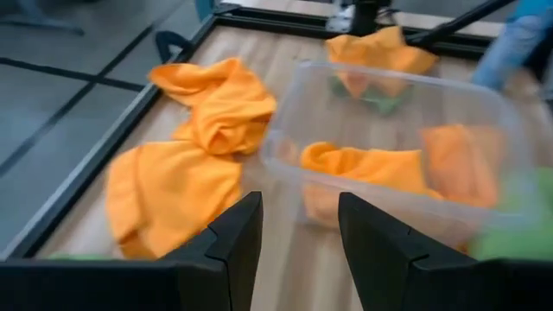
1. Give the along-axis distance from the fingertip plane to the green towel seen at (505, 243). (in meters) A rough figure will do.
About 0.14m along the axis.
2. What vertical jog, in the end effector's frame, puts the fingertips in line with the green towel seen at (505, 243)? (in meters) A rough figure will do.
For the arm to point straight at the green towel seen at (505, 243), its up/down shift in the end effector's frame is 0.12m down.
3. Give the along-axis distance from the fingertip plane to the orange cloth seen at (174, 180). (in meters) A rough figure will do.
About 0.26m along the axis.
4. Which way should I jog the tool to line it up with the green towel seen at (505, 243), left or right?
Right for the green towel seen at (505, 243).
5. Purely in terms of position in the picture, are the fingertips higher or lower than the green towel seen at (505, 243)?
In the picture, the fingertips appear higher than the green towel seen at (505, 243).
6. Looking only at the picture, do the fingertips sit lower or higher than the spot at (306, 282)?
The fingertips are higher in the picture.
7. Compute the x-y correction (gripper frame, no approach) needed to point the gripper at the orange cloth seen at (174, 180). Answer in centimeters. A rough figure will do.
It's 16cm to the left and 11cm down in the gripper's frame.
